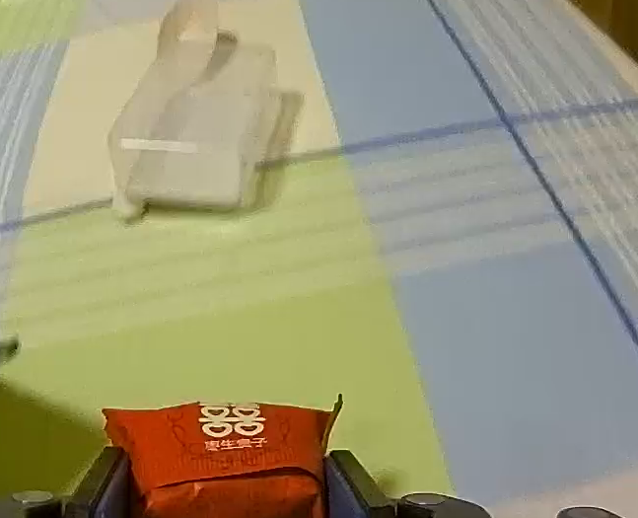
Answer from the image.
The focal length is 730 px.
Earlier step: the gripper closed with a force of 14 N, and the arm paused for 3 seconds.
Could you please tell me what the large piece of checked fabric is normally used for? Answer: Fabric like this is normally used to cover a surface such as a bed or a table.
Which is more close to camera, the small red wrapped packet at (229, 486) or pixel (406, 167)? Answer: the small red wrapped packet at (229, 486)
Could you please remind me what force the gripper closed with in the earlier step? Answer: The gripper closed with a force of 14 N.
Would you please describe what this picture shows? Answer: A gripper holds a red wrapped packet with white printing above a green, blue and cream checked cloth, on which a whitish, partly see-through plastic item lies.
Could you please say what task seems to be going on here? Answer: The gripper seems to be picking up or moving a red wrapped packet.
